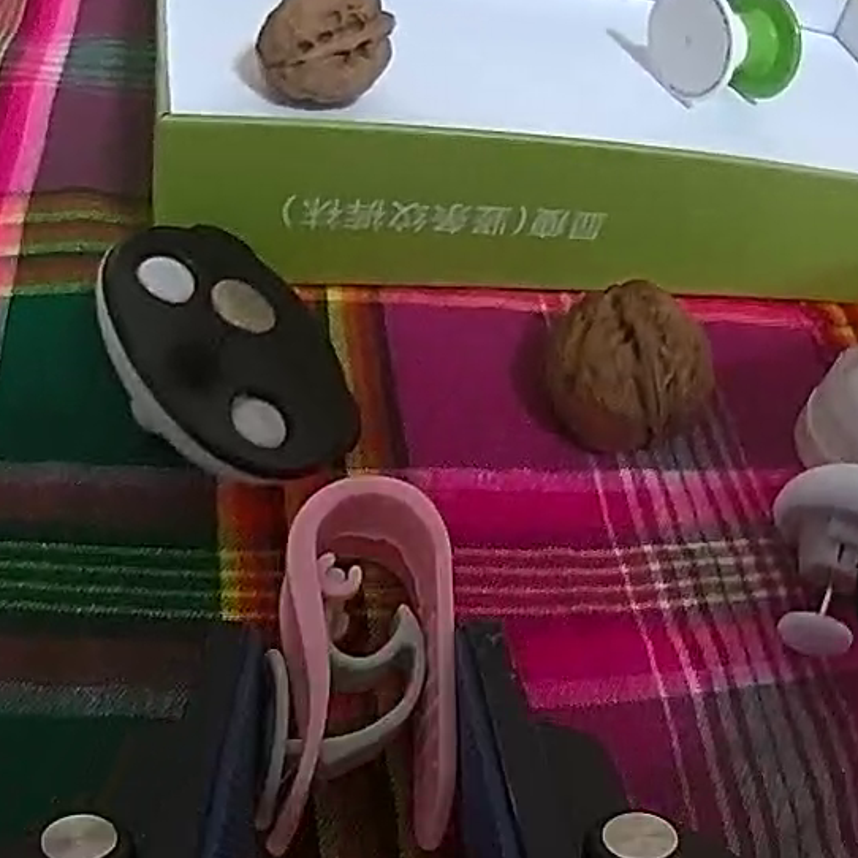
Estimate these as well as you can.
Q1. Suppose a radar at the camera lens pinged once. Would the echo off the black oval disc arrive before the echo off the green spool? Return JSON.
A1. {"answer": "yes"}

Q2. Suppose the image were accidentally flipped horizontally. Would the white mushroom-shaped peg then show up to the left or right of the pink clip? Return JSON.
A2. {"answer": "left"}

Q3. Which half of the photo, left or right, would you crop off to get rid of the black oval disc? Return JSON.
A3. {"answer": "left"}

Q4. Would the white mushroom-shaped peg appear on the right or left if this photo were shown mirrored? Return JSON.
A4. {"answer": "left"}

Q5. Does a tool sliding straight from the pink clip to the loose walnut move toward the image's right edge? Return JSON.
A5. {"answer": "yes"}

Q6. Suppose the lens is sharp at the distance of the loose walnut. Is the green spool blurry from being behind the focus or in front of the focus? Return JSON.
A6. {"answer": "behind the focus"}

